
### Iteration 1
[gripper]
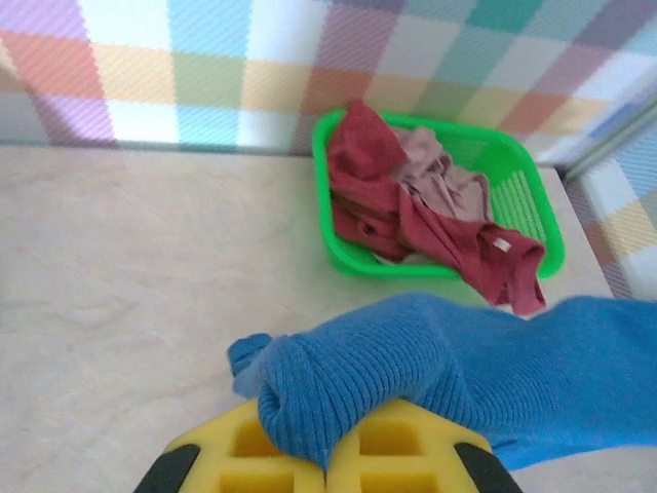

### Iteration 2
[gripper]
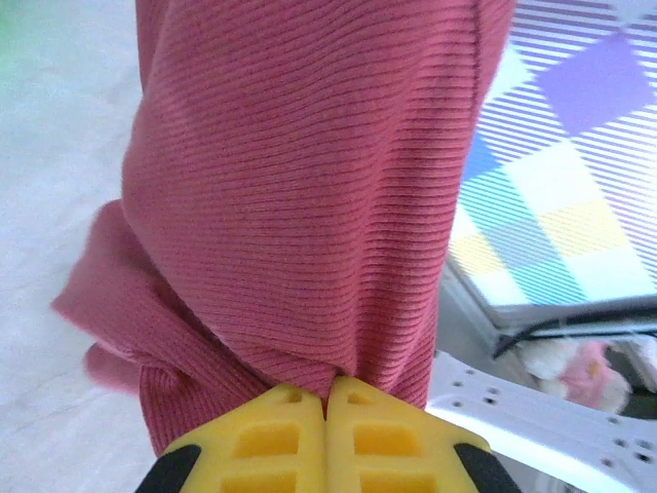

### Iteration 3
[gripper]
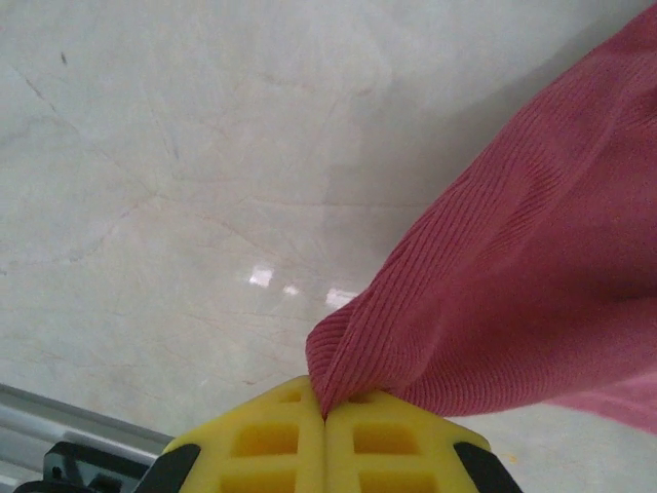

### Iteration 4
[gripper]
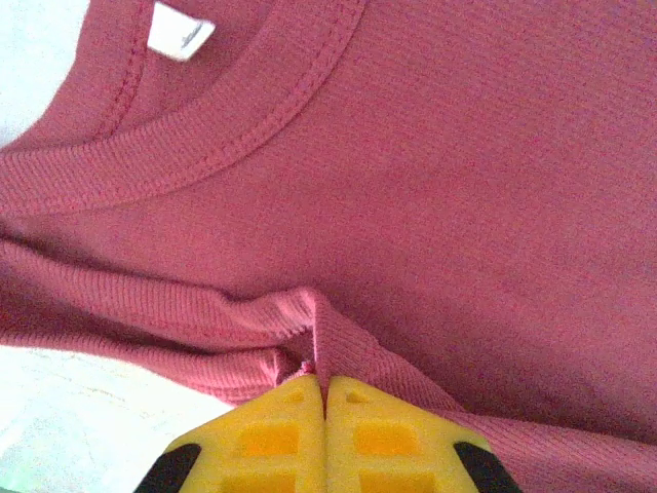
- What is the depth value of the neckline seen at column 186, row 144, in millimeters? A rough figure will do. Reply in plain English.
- Around 112 mm.
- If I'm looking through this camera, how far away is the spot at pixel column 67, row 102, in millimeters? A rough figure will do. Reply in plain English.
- 114 mm or so.
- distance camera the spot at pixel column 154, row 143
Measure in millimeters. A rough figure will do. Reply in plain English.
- Roughly 113 mm from the viewpoint.
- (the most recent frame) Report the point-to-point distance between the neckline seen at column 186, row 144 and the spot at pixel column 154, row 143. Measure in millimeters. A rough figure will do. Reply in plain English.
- It's about 10 mm.
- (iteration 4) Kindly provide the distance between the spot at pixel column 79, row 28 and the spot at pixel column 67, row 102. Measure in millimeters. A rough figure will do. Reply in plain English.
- It comes to 21 mm.
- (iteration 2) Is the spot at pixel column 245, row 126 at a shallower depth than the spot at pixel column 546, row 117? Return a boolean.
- true
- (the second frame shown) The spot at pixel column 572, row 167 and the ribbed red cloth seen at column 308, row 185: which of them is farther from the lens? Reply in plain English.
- The spot at pixel column 572, row 167 is the farther one.
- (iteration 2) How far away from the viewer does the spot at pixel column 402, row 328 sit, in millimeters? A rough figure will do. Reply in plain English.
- Looks like 88 mm.
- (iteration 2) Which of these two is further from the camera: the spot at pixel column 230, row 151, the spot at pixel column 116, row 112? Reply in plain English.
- The spot at pixel column 116, row 112 is further.
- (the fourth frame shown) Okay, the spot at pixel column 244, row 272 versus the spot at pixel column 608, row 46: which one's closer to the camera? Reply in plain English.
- I'd say the spot at pixel column 608, row 46.
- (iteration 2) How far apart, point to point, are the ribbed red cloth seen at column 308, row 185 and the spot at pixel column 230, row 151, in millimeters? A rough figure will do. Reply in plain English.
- Close to 21 mm.
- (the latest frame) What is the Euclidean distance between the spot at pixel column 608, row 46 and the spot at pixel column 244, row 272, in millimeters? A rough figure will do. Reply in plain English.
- The distance is about 110 mm.
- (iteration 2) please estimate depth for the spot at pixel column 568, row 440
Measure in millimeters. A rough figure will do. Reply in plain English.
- It's 300 mm away.
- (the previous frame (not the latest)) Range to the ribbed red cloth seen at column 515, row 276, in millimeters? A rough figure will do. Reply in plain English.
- Around 151 mm.
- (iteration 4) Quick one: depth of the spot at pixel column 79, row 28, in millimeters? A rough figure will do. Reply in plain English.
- Estimated at 105 mm.
